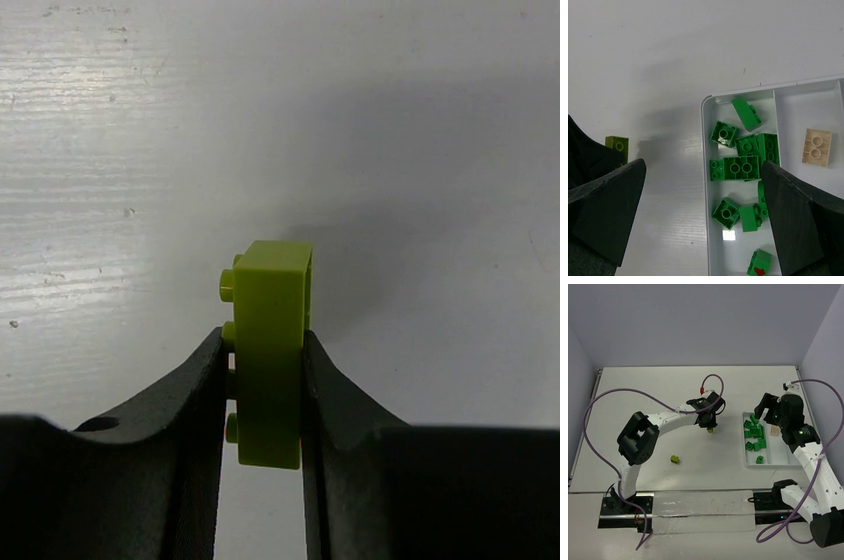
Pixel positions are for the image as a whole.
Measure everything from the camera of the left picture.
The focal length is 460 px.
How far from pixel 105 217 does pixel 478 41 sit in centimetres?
14.7

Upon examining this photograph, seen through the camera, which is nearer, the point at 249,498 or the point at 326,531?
the point at 326,531

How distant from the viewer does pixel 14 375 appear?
0.180 m

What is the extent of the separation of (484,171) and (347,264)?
2.54 inches

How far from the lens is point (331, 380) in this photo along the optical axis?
100 millimetres

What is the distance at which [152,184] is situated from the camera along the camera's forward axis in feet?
0.535

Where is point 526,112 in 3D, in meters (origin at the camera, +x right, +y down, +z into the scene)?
(0.093, -0.063, 0.171)

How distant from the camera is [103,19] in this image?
145 millimetres

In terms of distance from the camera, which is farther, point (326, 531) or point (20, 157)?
point (20, 157)

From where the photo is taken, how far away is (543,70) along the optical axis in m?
0.167

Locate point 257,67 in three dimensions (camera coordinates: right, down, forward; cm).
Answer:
(-0.8, -7.2, 15.5)

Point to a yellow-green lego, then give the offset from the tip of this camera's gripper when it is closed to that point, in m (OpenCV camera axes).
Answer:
(273, 350), offset (0.003, 0.000, -0.026)

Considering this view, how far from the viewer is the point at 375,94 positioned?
16.2 cm

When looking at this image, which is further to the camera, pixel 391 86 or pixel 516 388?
pixel 516 388

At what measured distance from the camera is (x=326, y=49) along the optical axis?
15.6 cm

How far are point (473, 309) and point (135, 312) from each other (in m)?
0.141

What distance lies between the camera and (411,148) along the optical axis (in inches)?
6.70

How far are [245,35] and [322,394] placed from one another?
0.399ft
